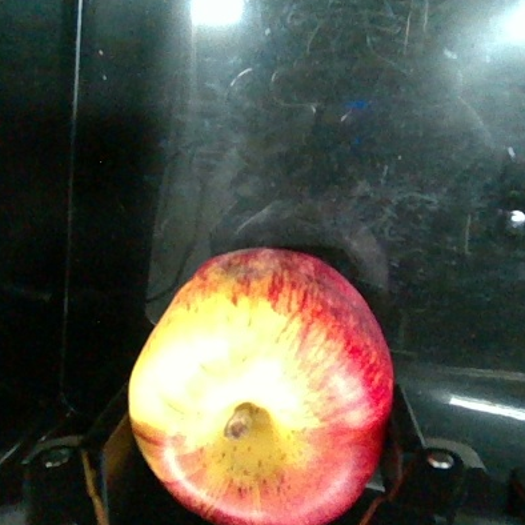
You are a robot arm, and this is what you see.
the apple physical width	2.5 inches.
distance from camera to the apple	4.7 inches.
